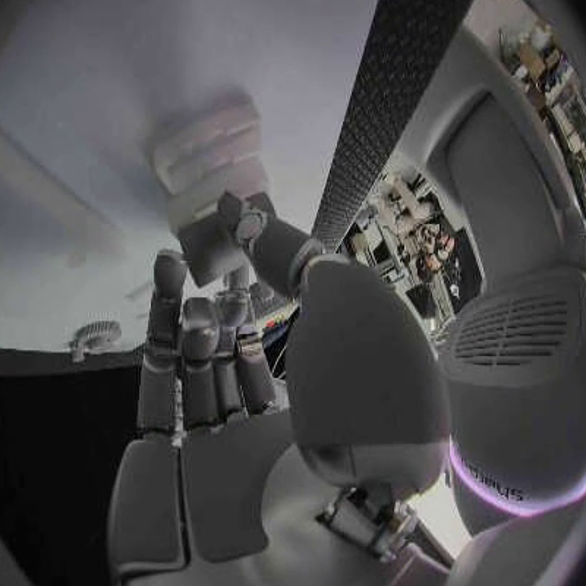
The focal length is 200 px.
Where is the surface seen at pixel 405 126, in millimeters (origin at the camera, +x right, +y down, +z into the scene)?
(115, -134, 156)

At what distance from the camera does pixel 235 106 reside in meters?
0.078

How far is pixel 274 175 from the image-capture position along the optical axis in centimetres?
13.7

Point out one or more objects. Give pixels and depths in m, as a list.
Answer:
- pale ribbed cylinder (214, 166): 0.103 m

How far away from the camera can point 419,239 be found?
2175mm

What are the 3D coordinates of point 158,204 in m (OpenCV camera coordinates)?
(-0.084, -0.045, 0.101)

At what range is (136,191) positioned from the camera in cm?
8.4

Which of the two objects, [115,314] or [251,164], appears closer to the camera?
[251,164]

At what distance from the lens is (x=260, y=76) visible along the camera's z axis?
71 millimetres

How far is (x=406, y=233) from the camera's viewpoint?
2.268m

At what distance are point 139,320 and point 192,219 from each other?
18.0 cm

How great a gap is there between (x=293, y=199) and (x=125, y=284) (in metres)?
0.173

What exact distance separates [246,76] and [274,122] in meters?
0.031

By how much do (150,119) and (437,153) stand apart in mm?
341

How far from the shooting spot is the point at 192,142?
0.082 m

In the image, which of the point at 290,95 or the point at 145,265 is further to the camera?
the point at 145,265

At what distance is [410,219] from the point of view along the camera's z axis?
1.937 m

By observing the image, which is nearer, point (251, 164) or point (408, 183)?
point (251, 164)
